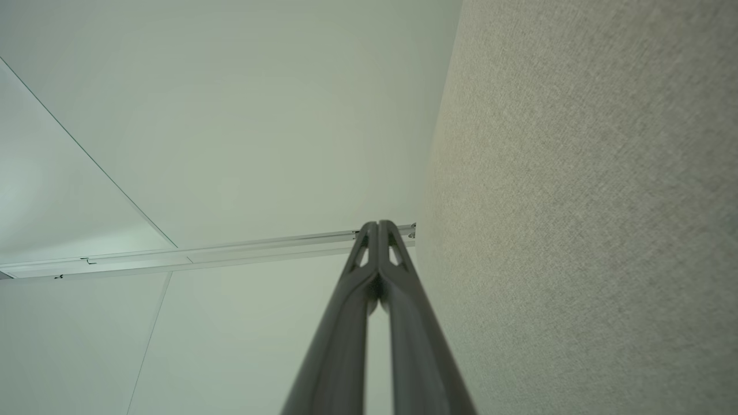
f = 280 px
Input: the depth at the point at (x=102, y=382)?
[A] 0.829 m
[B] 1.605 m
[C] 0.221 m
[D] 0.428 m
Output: A
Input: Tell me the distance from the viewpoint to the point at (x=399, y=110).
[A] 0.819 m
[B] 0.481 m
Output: A
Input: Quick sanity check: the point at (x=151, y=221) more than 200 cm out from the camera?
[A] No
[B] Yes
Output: A
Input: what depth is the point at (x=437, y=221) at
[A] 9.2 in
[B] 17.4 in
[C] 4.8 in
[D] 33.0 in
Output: B
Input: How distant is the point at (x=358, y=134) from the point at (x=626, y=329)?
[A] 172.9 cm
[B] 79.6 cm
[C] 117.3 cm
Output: B
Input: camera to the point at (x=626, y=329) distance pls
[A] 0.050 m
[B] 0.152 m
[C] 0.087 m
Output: B
